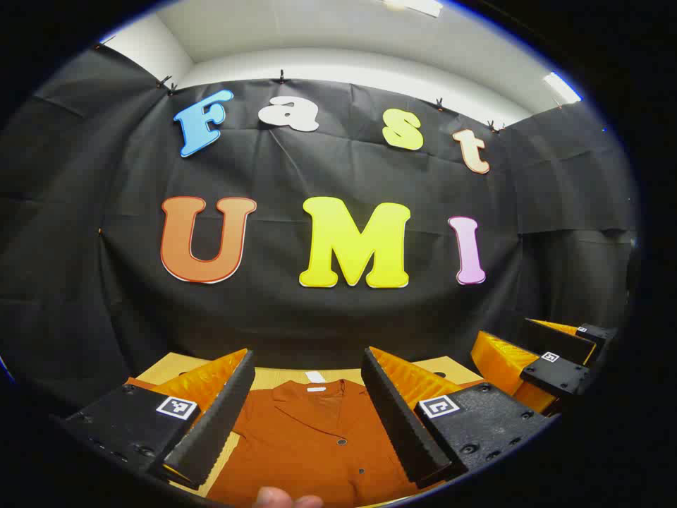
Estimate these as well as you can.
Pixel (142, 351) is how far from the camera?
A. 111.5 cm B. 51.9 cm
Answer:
B.
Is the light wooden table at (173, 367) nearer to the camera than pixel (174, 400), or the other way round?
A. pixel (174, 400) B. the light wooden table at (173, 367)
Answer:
A.
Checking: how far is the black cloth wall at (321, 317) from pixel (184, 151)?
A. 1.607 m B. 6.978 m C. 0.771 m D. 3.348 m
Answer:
C.
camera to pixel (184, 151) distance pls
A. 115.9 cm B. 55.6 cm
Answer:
B.
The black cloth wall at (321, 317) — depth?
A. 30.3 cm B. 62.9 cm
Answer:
B.
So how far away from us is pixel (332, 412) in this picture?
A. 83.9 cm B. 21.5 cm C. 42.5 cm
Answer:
C.
